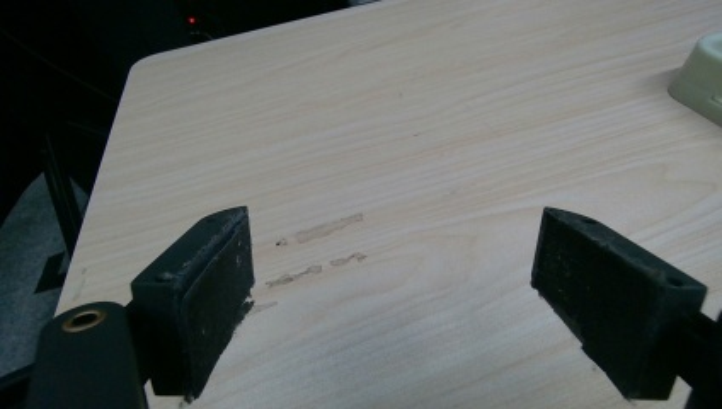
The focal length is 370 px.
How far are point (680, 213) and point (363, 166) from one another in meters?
0.18

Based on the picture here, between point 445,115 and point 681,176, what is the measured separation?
14.5cm

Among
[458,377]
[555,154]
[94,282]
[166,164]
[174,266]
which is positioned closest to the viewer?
[174,266]

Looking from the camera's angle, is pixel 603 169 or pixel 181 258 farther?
pixel 603 169

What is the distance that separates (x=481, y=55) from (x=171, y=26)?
3.450 ft

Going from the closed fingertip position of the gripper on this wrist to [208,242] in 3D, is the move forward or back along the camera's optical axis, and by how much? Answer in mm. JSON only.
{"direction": "back", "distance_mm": 37}

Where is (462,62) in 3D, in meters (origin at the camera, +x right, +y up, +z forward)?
(0.088, 0.124, 0.319)

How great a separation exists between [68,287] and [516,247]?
24.5cm

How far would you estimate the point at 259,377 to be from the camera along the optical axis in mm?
161

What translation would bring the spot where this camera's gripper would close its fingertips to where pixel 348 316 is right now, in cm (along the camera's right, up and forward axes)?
(-1.6, -4.5, 6.2)

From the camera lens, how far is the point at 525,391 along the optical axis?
145mm

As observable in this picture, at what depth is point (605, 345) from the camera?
3.08 inches

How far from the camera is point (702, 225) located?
0.18 m

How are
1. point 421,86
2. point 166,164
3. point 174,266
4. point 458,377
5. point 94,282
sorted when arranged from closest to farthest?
point 174,266
point 458,377
point 94,282
point 166,164
point 421,86

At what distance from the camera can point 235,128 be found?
0.29m

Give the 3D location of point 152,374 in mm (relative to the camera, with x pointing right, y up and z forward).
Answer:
(-39, -31, 68)

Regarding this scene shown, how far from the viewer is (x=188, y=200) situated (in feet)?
0.80

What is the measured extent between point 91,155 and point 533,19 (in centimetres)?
121.4

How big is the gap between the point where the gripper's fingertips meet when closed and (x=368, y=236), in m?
0.09

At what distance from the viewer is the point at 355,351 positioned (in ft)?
0.54

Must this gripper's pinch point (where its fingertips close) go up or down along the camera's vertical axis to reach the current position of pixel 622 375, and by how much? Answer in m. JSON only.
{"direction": "down", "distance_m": 0.027}

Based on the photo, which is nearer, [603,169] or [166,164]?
[603,169]

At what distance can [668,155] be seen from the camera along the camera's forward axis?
22.0 cm

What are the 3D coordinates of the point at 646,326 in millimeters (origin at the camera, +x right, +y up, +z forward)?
(54, -23, 69)

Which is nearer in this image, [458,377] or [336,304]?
[458,377]

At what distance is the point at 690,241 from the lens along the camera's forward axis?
0.592 feet

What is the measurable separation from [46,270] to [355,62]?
1291mm
